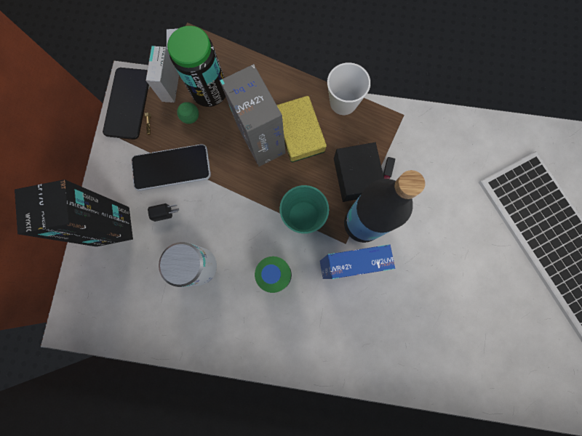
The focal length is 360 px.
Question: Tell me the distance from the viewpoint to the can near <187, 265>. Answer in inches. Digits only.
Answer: 22.9

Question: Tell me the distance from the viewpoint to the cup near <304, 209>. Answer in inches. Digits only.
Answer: 27.7

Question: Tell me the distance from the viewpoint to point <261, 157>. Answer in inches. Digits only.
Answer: 26.8

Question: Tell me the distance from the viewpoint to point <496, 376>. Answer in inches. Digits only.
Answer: 25.5

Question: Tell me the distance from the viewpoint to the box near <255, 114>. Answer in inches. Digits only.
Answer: 21.9

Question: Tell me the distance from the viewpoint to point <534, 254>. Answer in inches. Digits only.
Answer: 26.4

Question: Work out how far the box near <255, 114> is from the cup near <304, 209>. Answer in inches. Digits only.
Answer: 8.8

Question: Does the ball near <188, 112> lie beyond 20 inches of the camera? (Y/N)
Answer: Y

